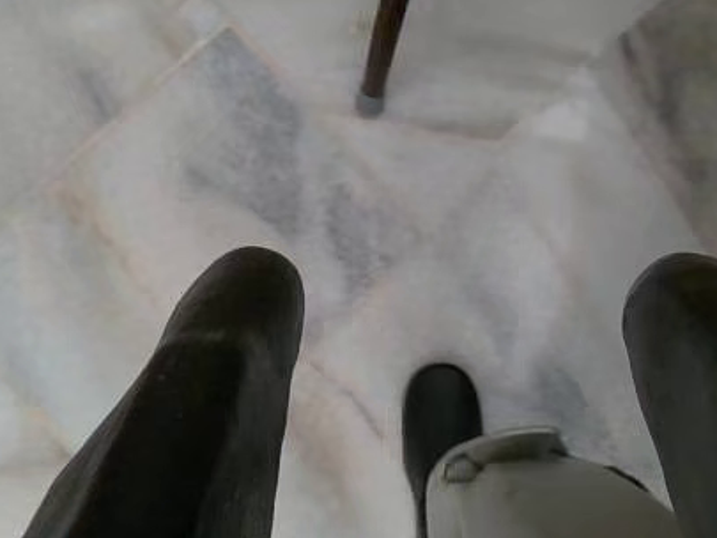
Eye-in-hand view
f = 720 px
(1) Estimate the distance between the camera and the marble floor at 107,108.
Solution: 656 millimetres.
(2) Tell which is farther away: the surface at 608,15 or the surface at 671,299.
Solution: The surface at 608,15.
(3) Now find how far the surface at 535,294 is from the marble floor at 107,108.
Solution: 412 millimetres.
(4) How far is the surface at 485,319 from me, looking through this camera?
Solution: 635 millimetres.
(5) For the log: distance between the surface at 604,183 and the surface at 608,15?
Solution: 156 millimetres.
